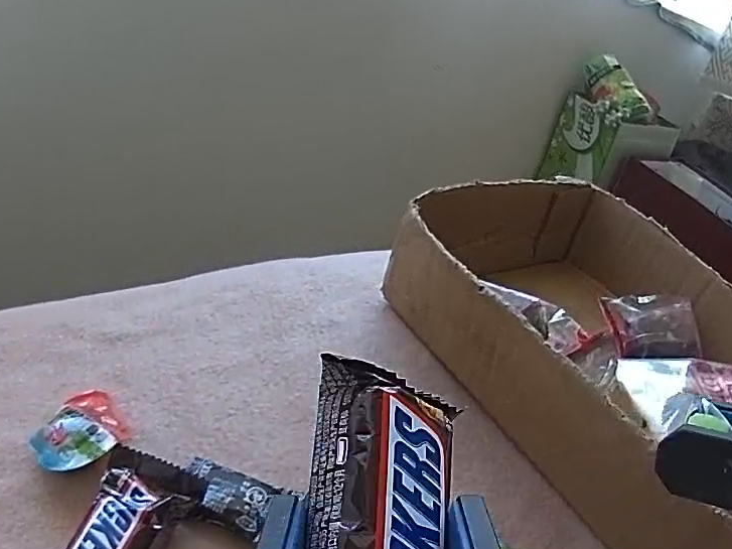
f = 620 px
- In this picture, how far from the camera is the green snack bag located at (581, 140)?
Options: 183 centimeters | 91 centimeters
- 91 centimeters
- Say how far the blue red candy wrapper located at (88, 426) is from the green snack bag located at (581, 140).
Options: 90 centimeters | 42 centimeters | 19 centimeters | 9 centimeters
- 90 centimeters
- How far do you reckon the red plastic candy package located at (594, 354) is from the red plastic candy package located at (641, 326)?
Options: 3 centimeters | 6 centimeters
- 3 centimeters
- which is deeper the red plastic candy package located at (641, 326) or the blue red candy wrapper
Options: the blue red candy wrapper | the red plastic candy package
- the red plastic candy package
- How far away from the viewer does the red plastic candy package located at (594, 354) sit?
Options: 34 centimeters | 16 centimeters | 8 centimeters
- 34 centimeters
